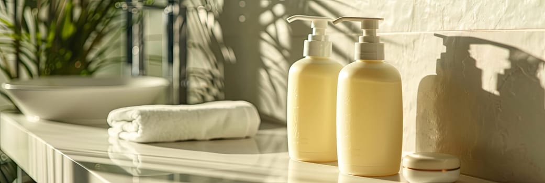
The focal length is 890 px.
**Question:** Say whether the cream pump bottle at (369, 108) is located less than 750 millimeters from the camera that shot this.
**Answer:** no

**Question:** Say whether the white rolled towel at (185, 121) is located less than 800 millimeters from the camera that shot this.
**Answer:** no

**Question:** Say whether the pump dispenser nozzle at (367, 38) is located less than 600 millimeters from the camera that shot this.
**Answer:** no

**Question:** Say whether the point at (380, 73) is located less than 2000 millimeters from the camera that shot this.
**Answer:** yes

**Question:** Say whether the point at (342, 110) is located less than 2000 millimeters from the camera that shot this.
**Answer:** yes

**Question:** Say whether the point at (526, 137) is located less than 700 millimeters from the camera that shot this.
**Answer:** no

